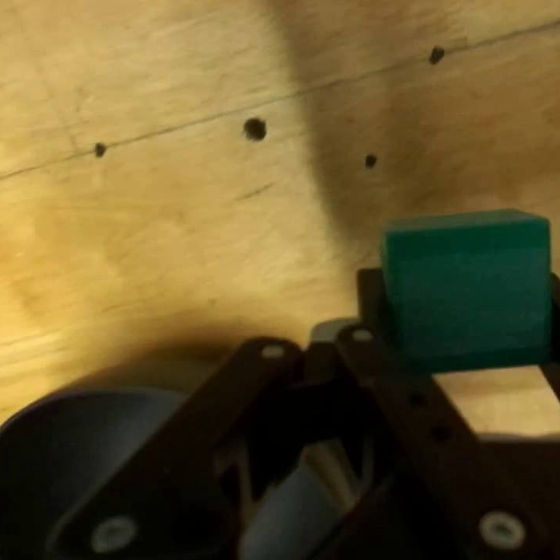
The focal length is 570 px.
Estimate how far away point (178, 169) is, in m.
0.256
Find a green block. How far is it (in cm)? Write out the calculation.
Position in the image: (470, 283)
Endpoints: (387, 298), (552, 284)
Size in pixels = √((552 − 387)² + (298 − 284)²) = 166 px
True size ≈ 4.2 cm
Distance from the camera = focal length × true size ÷ size in pixels = 570 × 4.2 ÷ 166 = 14.4 cm
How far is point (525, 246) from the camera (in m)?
0.142
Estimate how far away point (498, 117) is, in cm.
23.0
